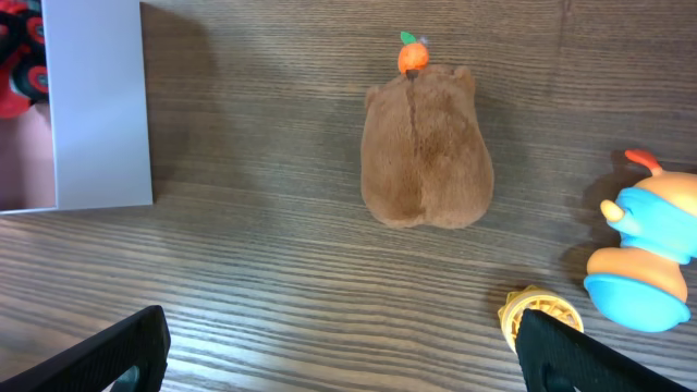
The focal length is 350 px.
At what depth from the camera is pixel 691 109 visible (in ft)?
0.811

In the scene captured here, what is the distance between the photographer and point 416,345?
0.284 meters

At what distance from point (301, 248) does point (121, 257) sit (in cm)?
17.9

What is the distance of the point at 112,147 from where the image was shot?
0.284 meters

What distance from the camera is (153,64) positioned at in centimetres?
32.5

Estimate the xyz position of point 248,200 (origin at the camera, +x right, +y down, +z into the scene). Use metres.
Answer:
(-0.084, 0.005, 0.310)

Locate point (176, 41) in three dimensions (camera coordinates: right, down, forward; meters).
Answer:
(-0.154, -0.140, 0.321)

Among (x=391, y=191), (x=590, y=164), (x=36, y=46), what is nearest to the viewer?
(x=391, y=191)

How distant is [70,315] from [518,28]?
0.480 metres

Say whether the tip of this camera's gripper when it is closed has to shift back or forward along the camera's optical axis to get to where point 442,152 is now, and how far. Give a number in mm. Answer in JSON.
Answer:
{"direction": "forward", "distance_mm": 100}

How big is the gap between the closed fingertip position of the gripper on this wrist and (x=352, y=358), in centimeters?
22.4

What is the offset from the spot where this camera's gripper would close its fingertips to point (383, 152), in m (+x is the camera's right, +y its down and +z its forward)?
(0.023, -0.059, 0.112)

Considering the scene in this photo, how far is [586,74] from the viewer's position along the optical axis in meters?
0.259

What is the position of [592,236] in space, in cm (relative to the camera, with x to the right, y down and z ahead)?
(18.4, 3.1, 25.9)

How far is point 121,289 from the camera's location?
33.4 centimetres

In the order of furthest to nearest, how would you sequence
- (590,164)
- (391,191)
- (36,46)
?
(36,46)
(590,164)
(391,191)

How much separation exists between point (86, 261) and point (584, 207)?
44.1 cm

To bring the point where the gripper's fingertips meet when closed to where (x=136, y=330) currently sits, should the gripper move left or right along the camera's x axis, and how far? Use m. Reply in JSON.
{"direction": "left", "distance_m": 0.048}

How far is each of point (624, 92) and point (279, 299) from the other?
12.31 inches

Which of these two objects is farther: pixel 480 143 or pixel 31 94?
pixel 31 94

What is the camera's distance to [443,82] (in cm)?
21.8

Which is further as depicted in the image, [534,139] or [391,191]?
[534,139]

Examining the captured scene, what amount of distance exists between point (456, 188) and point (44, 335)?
0.422 metres

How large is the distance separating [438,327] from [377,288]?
0.187ft

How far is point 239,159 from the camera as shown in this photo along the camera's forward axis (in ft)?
1.019

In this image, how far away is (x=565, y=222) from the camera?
26.3cm

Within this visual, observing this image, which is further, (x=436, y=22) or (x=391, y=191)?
(x=436, y=22)
